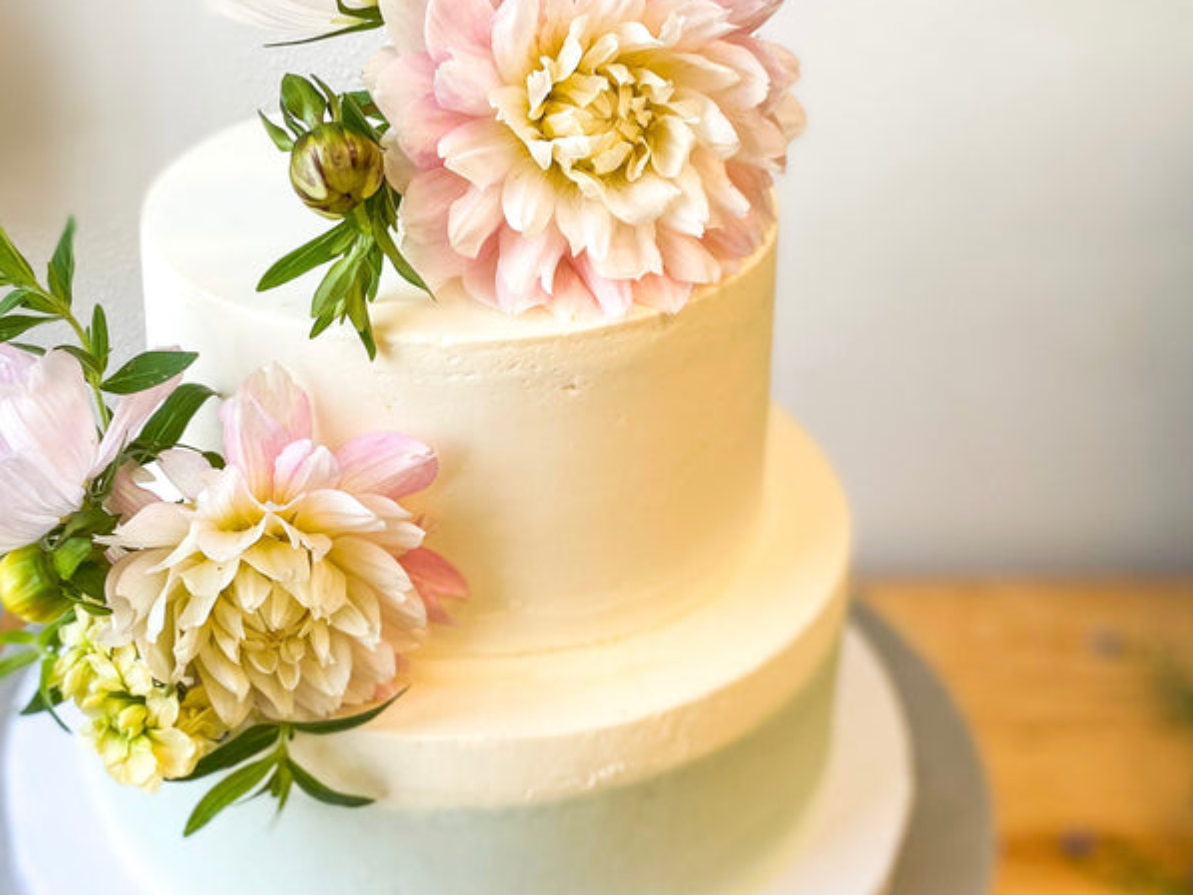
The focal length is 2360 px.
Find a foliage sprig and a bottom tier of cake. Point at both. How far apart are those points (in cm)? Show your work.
Foliage sprig: at (354, 226), depth ≈ 57.9 cm
Bottom tier of cake: at (536, 790), depth ≈ 62.9 cm
Difference across the image ≈ 15.1 cm
Depth difference = 62.9 - 57.9 = 5.0 cm
Straight-line distance = √(difference across the image² + depth difference²) = √(15.1² + 5.0²) = 15.9 cm
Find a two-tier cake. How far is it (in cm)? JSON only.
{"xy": [440, 526], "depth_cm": 61.4}
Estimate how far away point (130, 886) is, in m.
0.703
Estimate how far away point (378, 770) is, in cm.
62.3
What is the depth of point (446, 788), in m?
0.626
